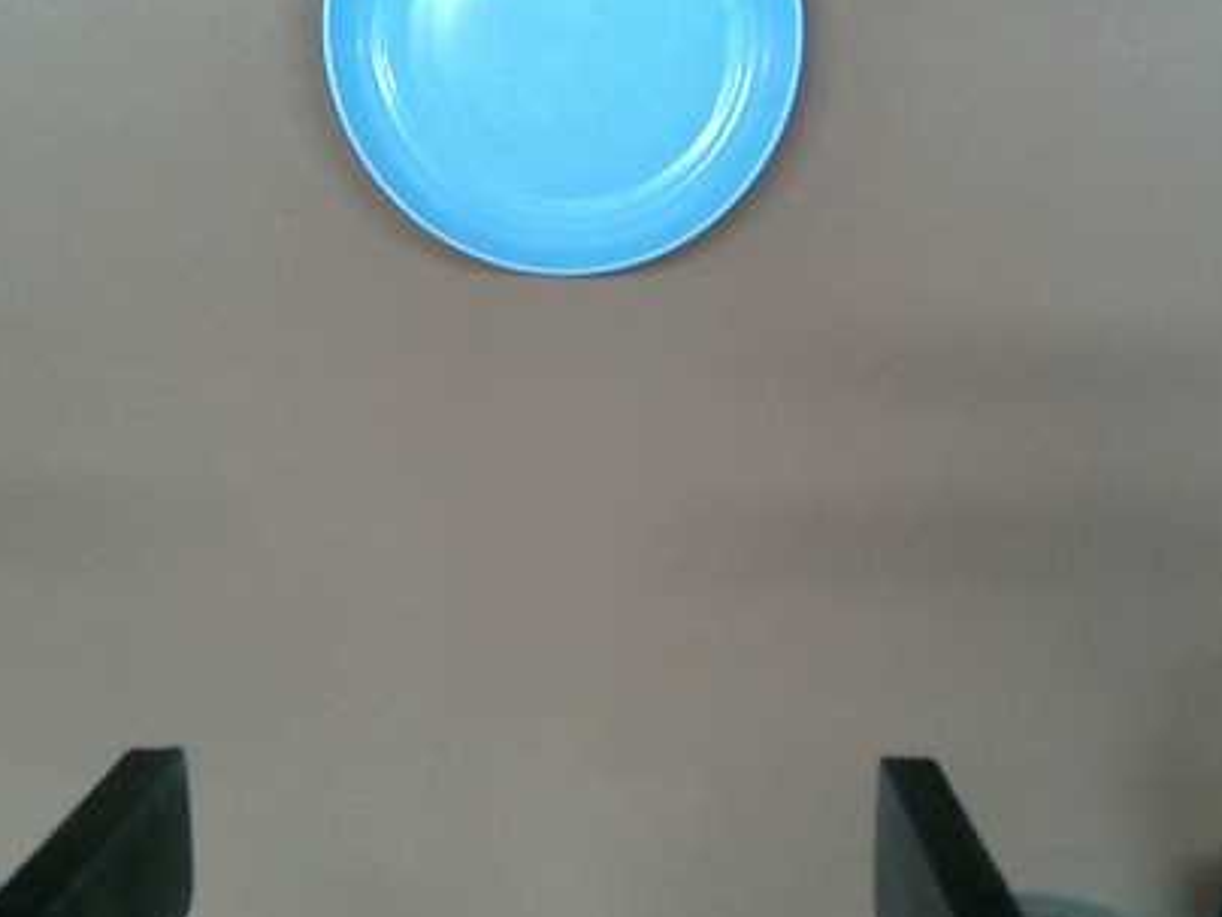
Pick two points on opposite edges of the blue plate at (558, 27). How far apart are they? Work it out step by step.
Actual size ≈ 19.8 cm
Opposite edges: (325, 27), (800, 27)
Size in the image = 800 - 325 = 475 px
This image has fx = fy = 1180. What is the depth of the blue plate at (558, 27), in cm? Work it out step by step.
Depth = focal length * actual size / size in the image = 1180 * 19.8 / 475 = 49.2 cm
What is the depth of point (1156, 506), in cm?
55.6
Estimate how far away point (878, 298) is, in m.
0.532
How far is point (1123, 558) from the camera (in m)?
0.562
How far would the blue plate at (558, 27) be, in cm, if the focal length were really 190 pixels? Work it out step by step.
Depth = focal length * actual size / size in the image = 190 * 19.8 / 475 = 7.9 cm
